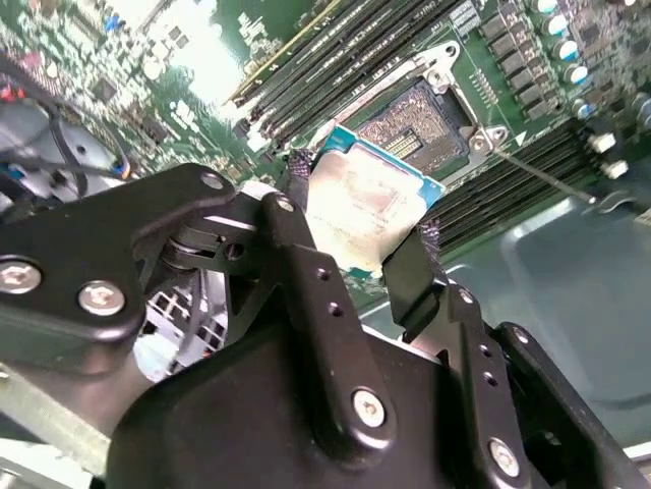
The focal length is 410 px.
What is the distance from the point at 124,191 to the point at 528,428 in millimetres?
107

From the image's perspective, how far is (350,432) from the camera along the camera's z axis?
0.185 feet

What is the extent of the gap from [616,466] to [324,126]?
19.5cm

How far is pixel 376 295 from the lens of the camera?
303 mm

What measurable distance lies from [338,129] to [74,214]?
0.278 ft

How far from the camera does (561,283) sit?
0.704 feet

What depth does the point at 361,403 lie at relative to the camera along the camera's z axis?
6.2cm

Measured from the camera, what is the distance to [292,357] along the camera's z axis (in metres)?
0.07

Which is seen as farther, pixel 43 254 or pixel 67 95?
pixel 67 95

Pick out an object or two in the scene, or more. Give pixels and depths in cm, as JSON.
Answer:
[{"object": "thin lever rod", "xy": [540, 175], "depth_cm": 23.7}, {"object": "cpu", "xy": [368, 208], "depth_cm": 14.4}]

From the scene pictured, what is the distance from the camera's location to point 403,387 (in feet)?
0.26

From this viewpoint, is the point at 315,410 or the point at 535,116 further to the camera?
the point at 535,116

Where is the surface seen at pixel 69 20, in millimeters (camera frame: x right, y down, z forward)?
(-132, -115, 207)

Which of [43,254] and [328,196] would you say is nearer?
[43,254]

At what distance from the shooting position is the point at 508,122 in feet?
0.74

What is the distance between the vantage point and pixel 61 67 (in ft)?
0.72

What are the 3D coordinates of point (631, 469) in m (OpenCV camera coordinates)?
(0.063, 0.047, 0.083)

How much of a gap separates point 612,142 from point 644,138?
0.03 meters
